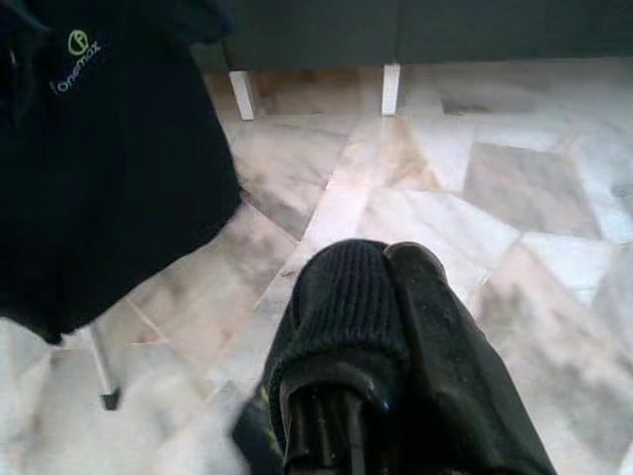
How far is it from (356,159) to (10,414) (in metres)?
0.916

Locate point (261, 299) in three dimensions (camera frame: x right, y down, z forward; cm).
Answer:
(-11.5, 14.0, 84.0)

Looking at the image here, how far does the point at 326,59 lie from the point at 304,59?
5.2cm

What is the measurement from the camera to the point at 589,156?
989 millimetres

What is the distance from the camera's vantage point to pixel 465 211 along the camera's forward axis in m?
0.927

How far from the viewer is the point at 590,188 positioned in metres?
0.934

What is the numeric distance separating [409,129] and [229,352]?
748mm

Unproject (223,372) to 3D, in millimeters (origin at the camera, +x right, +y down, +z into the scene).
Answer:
(-178, 266, 757)

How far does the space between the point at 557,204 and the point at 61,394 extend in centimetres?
112.0

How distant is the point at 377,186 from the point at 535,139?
0.446 meters

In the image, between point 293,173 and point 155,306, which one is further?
point 293,173

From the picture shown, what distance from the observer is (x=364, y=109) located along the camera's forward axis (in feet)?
3.834

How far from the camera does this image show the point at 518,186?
0.956 m

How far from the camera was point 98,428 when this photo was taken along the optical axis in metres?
0.717

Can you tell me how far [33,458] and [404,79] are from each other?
127.1cm

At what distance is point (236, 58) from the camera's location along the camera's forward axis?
91.8 centimetres

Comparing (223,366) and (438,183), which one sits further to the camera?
(438,183)

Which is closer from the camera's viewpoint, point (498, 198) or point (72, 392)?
point (72, 392)

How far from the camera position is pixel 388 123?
112.6 cm

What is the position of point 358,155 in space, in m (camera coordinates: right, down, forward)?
(0.112, -0.204, 1.063)

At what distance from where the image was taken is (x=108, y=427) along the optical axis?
715 millimetres
